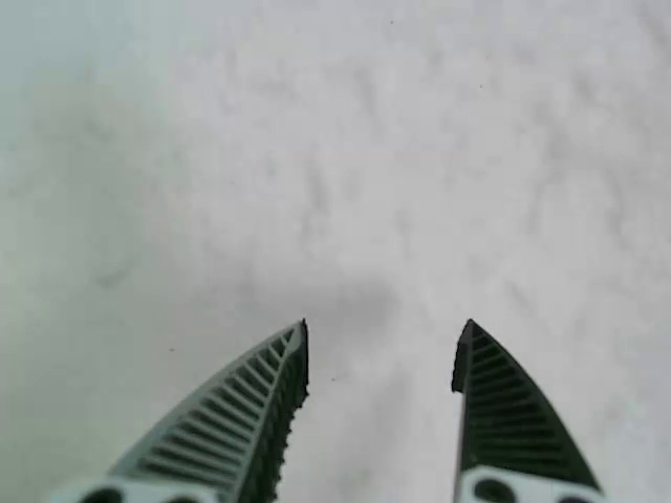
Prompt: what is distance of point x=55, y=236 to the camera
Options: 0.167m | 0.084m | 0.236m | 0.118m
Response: 0.167m

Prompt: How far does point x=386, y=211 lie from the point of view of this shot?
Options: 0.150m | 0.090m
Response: 0.150m

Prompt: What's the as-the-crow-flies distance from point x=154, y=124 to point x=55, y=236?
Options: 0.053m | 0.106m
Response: 0.053m

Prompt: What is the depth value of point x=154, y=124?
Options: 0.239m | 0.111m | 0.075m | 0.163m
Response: 0.163m

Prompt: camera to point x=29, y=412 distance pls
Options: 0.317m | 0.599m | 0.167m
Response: 0.167m

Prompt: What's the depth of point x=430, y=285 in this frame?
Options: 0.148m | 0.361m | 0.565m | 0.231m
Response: 0.148m

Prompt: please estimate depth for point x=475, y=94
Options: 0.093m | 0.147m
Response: 0.147m

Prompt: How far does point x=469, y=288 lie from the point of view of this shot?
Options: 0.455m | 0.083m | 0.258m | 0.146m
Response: 0.146m

